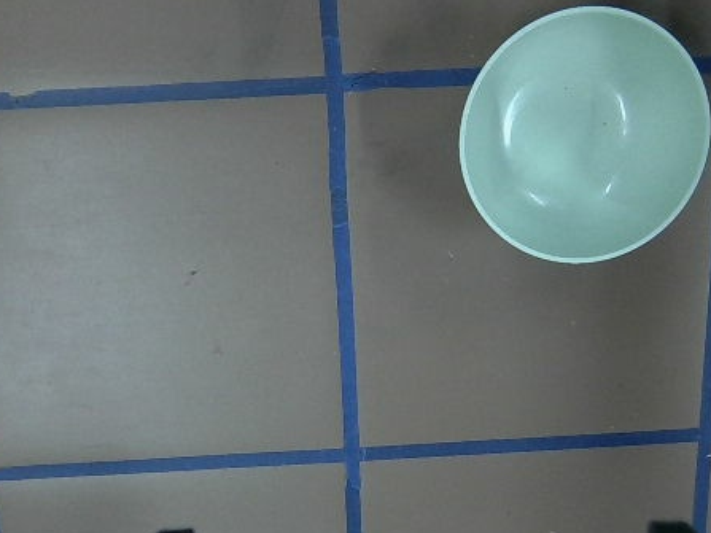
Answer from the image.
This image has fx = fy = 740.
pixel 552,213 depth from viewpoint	0.441 m
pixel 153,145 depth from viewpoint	0.444 m
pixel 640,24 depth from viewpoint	0.383 m
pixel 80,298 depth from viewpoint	0.464 m
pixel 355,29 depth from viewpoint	0.433 m
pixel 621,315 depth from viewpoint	0.474 m
